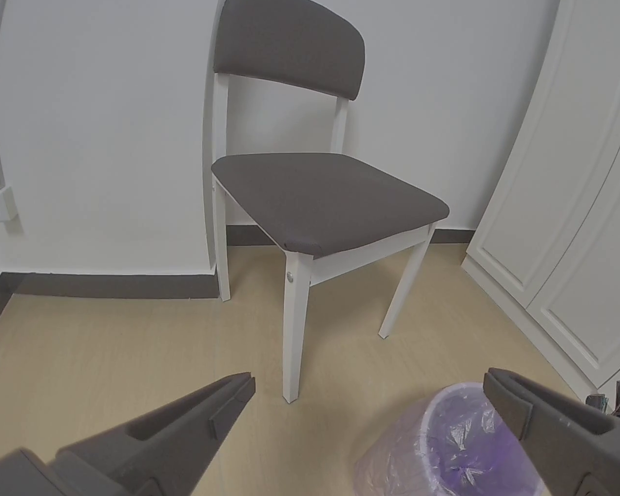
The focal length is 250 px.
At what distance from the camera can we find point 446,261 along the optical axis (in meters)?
1.117

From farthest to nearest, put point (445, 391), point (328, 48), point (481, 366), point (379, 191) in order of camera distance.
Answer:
point (481, 366), point (328, 48), point (379, 191), point (445, 391)

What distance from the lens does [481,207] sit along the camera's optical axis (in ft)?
3.852

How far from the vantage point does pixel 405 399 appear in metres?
0.537

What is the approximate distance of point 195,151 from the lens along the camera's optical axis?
21.32 inches

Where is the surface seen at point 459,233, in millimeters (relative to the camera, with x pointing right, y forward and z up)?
(825, 1244, 85)

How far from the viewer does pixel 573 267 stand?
537 millimetres

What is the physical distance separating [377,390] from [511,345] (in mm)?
565

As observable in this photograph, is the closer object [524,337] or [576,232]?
[576,232]

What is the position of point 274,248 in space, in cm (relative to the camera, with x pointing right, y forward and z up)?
(-14.3, 102.9, -0.2)

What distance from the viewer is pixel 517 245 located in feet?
2.508

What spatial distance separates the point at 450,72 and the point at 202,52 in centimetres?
86.8

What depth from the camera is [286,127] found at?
0.810m

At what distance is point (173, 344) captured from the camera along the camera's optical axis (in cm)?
61.3

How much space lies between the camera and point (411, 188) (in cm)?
51.1

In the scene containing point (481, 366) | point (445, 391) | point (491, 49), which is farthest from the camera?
point (491, 49)

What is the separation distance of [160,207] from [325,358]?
563mm

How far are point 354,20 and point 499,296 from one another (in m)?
1.178

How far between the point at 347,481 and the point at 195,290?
2.054 feet

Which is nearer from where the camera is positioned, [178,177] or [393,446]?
[393,446]

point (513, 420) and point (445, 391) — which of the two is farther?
point (445, 391)

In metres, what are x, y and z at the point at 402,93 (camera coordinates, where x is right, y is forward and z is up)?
(0.316, 0.791, 0.570)

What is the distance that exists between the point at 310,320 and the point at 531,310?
2.661 feet
